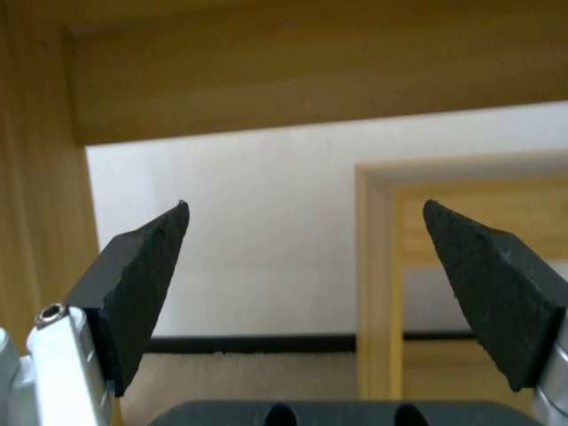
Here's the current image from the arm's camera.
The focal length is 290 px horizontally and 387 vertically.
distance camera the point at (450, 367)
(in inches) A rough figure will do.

Approx. 26 inches.

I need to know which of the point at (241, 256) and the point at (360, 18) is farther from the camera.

The point at (241, 256).

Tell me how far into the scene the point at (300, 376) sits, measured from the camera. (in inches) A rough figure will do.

Approx. 34 inches.

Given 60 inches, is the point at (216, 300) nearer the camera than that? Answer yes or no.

Yes.

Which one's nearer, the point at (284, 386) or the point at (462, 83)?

The point at (462, 83).

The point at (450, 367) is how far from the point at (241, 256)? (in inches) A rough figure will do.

Approx. 24 inches.

